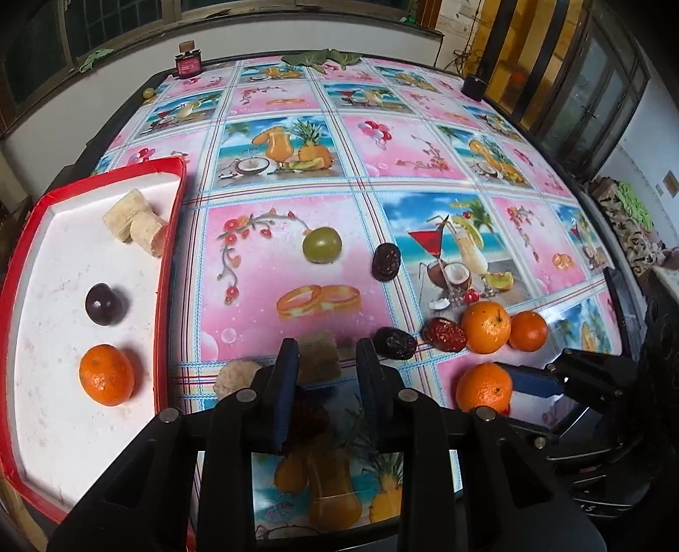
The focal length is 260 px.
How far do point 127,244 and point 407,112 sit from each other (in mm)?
397

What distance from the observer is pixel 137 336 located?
0.451 ft

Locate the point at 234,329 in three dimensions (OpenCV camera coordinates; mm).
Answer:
(-57, 32, 153)

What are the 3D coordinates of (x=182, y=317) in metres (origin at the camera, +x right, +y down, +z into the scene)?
(-0.095, 0.026, 0.153)

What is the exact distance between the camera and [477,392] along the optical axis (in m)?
0.12

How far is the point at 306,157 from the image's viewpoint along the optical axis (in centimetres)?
24.3

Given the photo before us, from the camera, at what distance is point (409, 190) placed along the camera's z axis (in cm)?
23.1

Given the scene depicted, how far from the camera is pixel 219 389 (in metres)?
0.12

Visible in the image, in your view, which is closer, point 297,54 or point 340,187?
point 340,187

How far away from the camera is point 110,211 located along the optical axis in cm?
14.9

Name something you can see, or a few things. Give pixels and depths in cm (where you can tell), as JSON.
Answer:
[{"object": "dark date", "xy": [307, 413], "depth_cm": 12.1}, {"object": "green fruit", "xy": [321, 244], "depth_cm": 16.9}, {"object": "orange", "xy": [105, 374]}, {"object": "dark plum", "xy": [104, 305], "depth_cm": 12.3}, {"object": "red tray", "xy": [170, 237], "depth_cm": 15.4}]

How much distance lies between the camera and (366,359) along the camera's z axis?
10.1cm

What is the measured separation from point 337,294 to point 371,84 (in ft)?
1.41

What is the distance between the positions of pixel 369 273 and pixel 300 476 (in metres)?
0.14

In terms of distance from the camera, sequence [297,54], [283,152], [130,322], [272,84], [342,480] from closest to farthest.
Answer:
[342,480] < [130,322] < [283,152] < [272,84] < [297,54]

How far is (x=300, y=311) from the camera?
0.538 feet

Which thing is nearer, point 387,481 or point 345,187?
point 387,481

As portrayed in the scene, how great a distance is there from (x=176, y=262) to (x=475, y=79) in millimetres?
692
